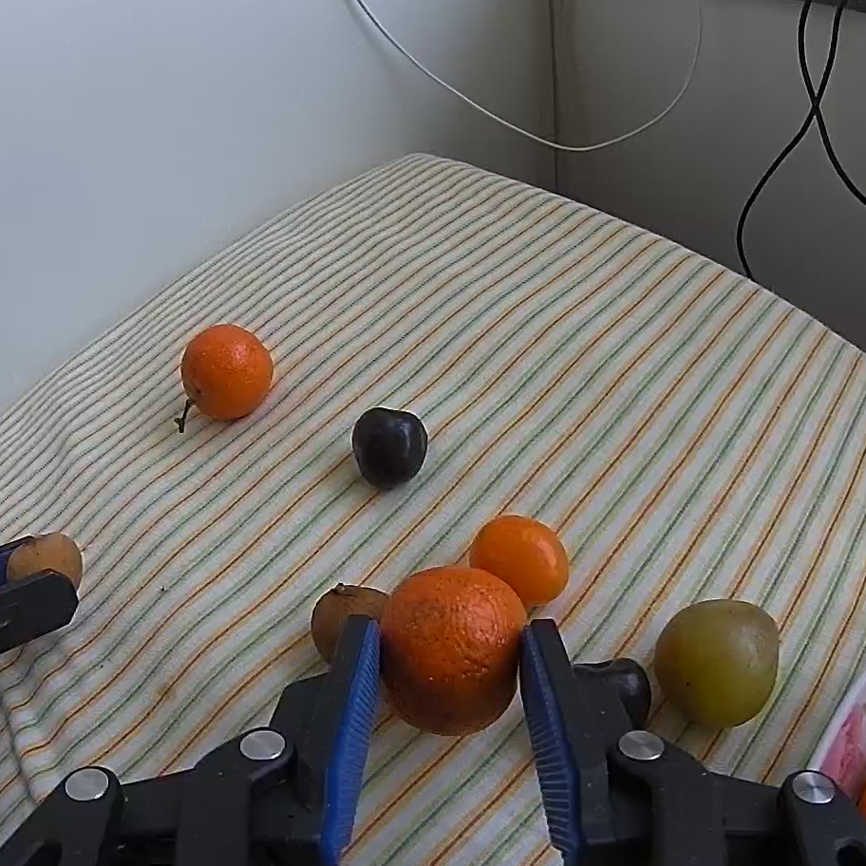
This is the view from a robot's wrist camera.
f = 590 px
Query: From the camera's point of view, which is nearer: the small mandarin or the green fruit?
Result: green fruit
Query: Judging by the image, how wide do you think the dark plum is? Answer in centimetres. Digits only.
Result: 2.4
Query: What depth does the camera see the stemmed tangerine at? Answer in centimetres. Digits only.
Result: 20.4
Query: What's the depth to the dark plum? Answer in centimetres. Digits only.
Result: 18.3
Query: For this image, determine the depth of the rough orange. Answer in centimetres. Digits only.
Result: 11.4
